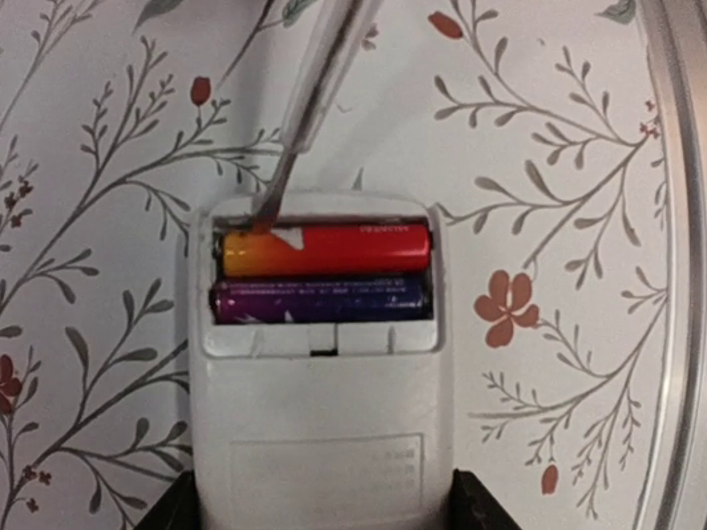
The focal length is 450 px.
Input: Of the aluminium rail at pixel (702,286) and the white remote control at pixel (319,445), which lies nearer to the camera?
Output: the white remote control
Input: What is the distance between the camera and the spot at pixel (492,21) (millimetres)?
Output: about 118 mm
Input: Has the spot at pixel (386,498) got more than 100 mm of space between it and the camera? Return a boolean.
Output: false
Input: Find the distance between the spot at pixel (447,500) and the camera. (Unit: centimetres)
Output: about 8.5 cm
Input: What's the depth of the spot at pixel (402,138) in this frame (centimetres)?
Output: about 10.9 cm
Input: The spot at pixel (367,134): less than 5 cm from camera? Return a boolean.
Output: false
